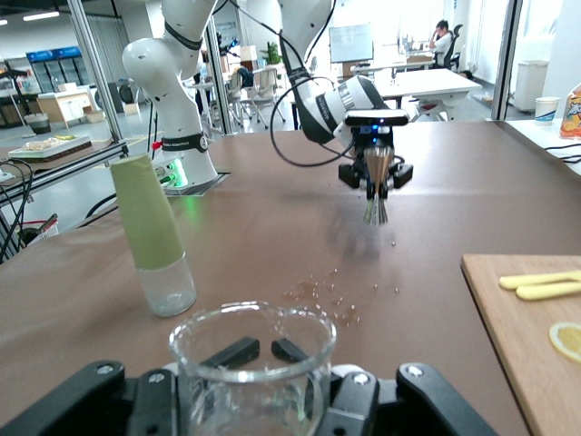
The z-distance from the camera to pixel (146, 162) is 44.4 centimetres.
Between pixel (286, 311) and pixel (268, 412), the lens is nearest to pixel (268, 412).
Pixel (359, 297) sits 51.6 centimetres from the camera.
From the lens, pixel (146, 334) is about 49.1 centimetres away.
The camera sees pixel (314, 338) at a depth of 12.7 centimetres.
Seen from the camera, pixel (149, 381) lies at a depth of 11.1 centimetres.
